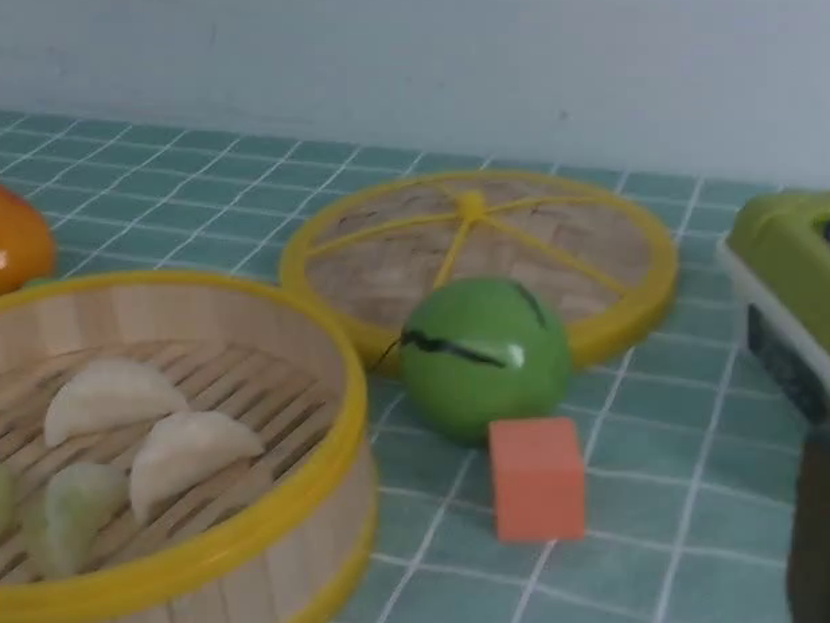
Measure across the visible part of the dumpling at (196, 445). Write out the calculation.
Real size ≈ 5.1 cm
Opposite edges: (129, 485), (237, 421)
Size in pixels = √((237 - 129)² + (485 - 421)²) = 126 px
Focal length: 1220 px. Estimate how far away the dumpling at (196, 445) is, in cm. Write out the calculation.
Distance from the camera = focal length · real size / size in pixels = 1220 · 5.1 / 126 = 49.4 cm
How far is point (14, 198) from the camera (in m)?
0.667
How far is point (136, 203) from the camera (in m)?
0.827
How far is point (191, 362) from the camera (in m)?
0.585
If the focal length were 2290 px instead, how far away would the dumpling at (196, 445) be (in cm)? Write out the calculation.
Distance from the camera = focal length · real size / size in pixels = 2290 · 5.1 / 126 = 92.7 cm
